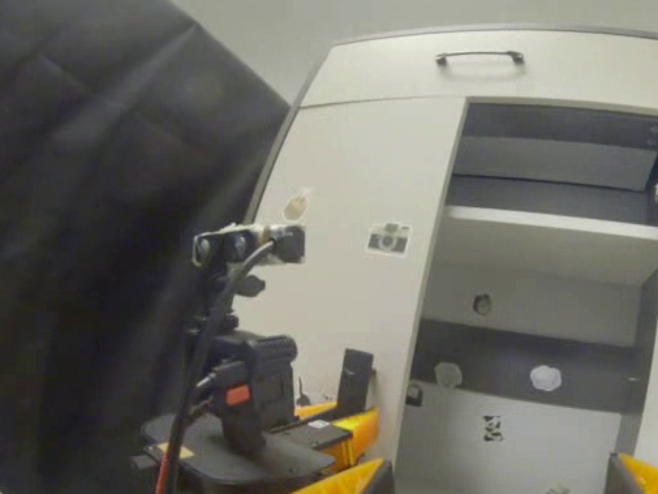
So which is further, point (271, 310) or point (602, 4)? point (602, 4)
Need to know if the cabinet at (495, 59) is further from the camera than point (482, 374). (Y/N) N
depth from camera for point (353, 91) 56 cm
distance camera point (469, 95) 45 cm
Find which of point (656, 33) and point (596, 359) lies farther from the camera. point (596, 359)
Point (353, 91) is how far from the cabinet at (495, 59)? 20 cm
